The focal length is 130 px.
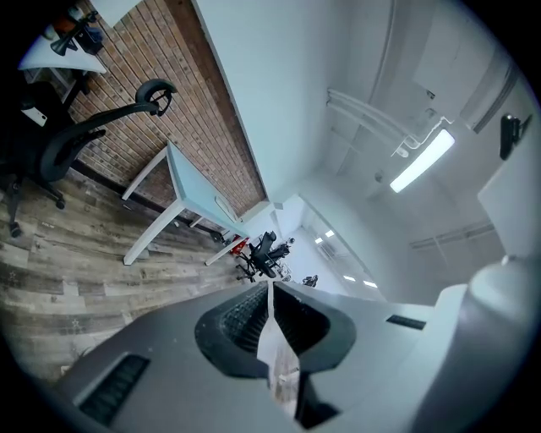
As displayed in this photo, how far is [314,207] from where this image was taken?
286.8cm

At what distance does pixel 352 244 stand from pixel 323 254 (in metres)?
3.921

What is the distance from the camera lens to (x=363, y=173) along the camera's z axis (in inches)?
92.08

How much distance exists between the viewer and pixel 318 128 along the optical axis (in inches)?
73.35

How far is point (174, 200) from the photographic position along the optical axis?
4.657ft

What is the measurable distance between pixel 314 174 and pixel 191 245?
10.090 ft

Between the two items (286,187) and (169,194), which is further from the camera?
(286,187)

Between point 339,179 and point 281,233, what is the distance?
12.371ft

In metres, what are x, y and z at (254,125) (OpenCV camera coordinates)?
(-0.173, -1.017, 1.227)

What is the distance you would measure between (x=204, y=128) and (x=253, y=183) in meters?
1.295

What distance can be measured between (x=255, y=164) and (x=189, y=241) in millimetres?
1491

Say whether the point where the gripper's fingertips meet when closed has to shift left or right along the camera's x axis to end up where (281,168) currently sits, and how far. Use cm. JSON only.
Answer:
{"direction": "right", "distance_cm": 19.6}

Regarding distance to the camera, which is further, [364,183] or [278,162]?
[364,183]

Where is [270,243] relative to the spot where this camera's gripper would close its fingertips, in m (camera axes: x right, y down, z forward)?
(0.001, 0.562, 2.780)

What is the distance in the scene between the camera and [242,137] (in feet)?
4.580

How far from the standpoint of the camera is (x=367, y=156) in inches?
71.80

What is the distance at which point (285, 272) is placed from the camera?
5.437 meters

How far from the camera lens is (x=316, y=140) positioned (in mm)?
2120

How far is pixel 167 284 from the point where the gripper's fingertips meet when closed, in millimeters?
1315

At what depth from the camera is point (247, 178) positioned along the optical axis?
2.058 metres

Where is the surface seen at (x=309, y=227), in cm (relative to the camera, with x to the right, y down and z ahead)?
(202.6, 50.4, 639.9)

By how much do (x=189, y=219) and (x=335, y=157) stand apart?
3.171 metres

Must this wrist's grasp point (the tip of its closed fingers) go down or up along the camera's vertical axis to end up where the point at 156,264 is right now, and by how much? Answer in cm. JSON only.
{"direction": "down", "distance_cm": 37.8}

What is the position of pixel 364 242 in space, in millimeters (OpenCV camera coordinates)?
(2087, 554, 2426)

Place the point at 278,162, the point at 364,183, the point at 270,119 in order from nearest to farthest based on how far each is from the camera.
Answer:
the point at 270,119 → the point at 278,162 → the point at 364,183

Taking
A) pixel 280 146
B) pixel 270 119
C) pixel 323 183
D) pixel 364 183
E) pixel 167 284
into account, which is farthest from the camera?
pixel 323 183

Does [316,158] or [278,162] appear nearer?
[278,162]
